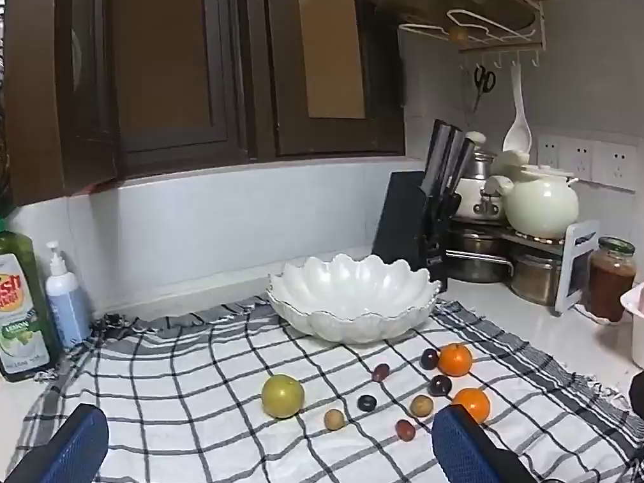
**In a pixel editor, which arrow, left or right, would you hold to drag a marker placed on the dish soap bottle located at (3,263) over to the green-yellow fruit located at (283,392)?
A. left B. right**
B. right

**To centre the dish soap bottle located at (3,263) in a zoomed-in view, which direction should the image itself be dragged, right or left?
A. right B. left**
A. right

